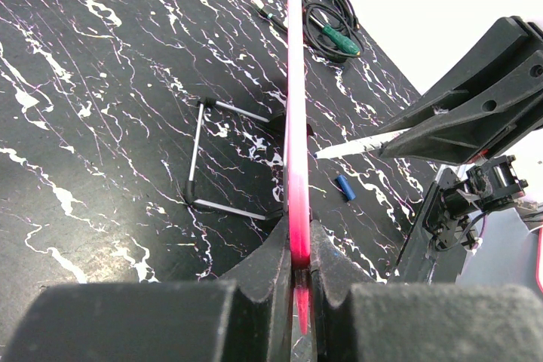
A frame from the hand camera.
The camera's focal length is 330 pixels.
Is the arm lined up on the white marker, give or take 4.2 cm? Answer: No.
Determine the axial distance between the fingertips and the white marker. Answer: About 9.4 cm.
